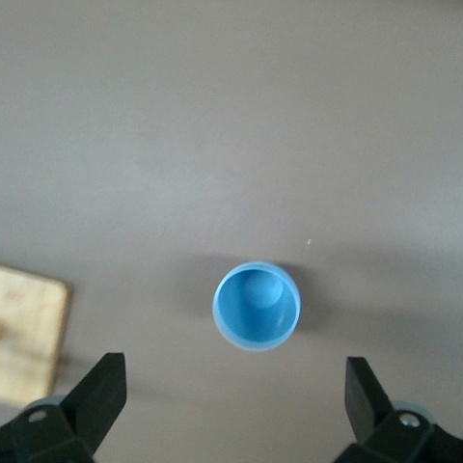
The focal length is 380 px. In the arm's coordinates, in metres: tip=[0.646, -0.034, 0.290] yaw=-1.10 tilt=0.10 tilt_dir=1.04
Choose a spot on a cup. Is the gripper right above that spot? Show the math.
Cup: at (258, 304)
Going straight down, the gripper lands at: (265, 288)
Offset right in the image ≈ -0.009 m
Offset up in the image ≈ -0.019 m
Image right, in the arm's axes = (cos(yaw), sin(yaw)) = (cos(-1.10), sin(-1.10)) = (0.454, -0.891)
Image up, in the arm's axes = (-sin(yaw), cos(yaw)) = (0.891, 0.454)
Move = offset right × image right + offset up × image up = -0.009 × (0.454, -0.891) + (-0.019) × (0.891, 0.454) = (-0.021, -0.001) m
Target = tip + move = (0.646, -0.034) + (-0.021, -0.001) = (0.625, -0.035) m
Length of the move = √((-0.021)² + (-0.001)²) = 0.021 m
Lined up (within 0.02 m)? 0.021 ≥ 0.02, so no
